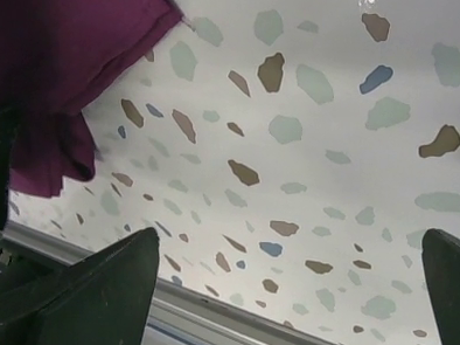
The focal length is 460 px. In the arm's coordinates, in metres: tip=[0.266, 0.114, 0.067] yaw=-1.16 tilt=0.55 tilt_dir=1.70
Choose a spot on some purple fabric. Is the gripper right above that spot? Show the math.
Purple fabric: pixel (34, 11)
Going straight down, the gripper lands at: (367, 142)
Gap right in the image ≈ -0.172 m
Gap up in the image ≈ 0.027 m
Image right, in the arm's axes = (cos(yaw), sin(yaw)) = (cos(-1.16), sin(-1.16)) = (0.399, -0.917)
Image up, in the arm's axes = (-sin(yaw), cos(yaw)) = (0.917, 0.399)
Move = gap right · image right + gap up · image up = -0.172 · (0.399, -0.917) + 0.027 · (0.917, 0.399) = (-0.044, 0.168) m
New position = tip + move = (0.266, 0.114) + (-0.044, 0.168) = (0.222, 0.282) m
Distance to move = √((-0.044)² + 0.168²) = 0.174 m
Lined up (within 0.02 m)? 0.174 ≥ 0.02, so no
